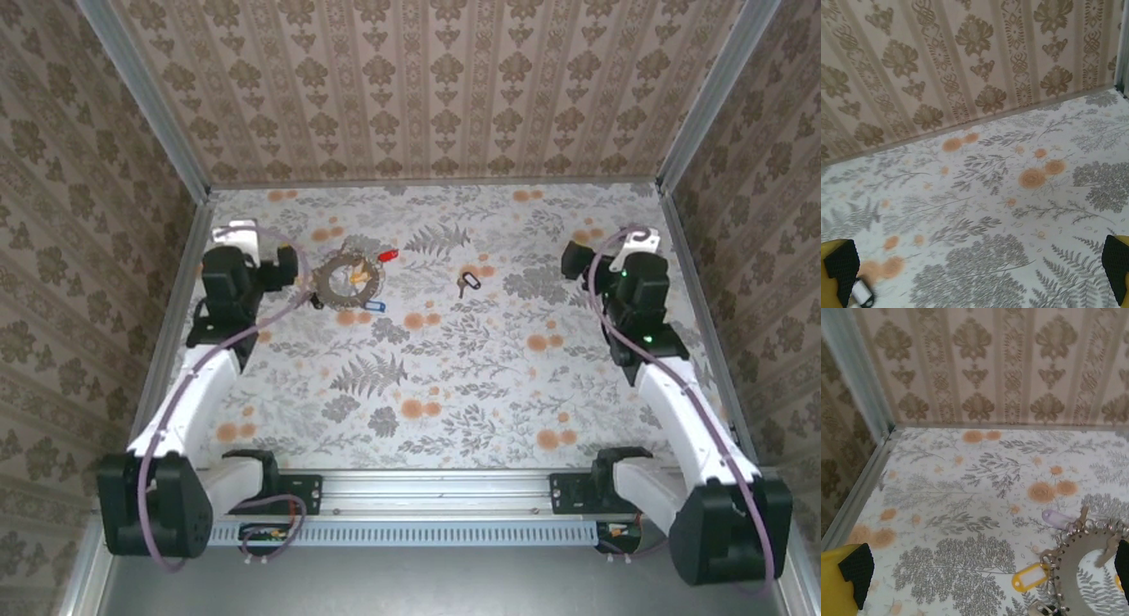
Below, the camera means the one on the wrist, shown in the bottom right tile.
Taken left-right from the claw, the pale purple tag near (1058, 518) is located 9.6 cm right.
The displacement from the fingertips to the yellow tag near (1030, 576) in the end-effector frame is 4.9 cm right, 18.6 cm down and 14.3 cm forward.
Measured along the approach axis, the fingertips are short of the pale purple tag near (1058, 518) by 21.4 cm.
